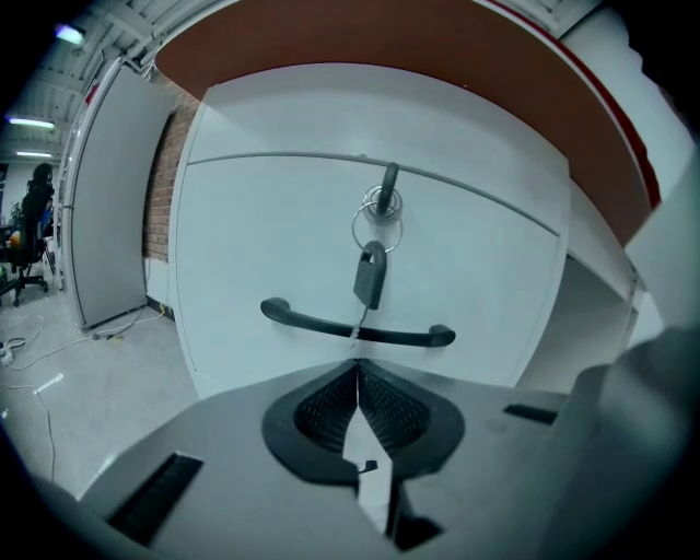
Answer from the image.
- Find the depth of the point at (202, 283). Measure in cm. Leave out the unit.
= 16.8
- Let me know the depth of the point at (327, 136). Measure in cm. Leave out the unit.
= 15.5
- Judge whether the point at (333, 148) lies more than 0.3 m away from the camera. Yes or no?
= no
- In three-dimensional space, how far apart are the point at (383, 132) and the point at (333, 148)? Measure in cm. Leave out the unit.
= 6.1
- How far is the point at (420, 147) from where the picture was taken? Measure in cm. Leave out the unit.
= 15.0
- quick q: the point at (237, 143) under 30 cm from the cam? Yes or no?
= yes
